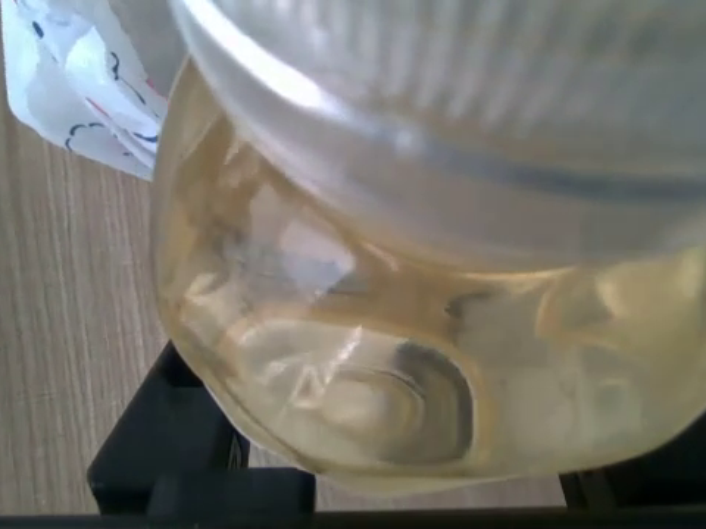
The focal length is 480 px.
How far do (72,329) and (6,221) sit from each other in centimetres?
6.2

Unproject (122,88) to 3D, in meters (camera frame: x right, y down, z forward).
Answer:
(-0.093, -0.071, 0.191)

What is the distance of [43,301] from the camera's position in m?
0.223

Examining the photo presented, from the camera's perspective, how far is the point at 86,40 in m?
0.180

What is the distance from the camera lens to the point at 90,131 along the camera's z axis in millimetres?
239

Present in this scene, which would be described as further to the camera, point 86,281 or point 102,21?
point 86,281

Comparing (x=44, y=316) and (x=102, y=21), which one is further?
(x=44, y=316)

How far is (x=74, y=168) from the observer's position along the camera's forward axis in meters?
0.248

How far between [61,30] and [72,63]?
1.2cm

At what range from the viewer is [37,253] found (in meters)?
0.228

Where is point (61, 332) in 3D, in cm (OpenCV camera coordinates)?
(-13.8, 3.2, 22.2)

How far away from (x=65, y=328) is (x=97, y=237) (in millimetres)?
49

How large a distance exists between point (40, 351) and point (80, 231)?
0.062 meters

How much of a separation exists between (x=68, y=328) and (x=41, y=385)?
0.091ft

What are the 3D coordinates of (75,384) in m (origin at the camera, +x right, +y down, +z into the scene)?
(-0.129, 0.056, 0.219)

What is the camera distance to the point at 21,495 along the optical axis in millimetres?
198

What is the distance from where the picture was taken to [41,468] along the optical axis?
0.204m

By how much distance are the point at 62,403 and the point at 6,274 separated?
0.066 m

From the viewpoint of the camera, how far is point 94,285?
0.236 m

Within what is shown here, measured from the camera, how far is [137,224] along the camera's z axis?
0.835ft
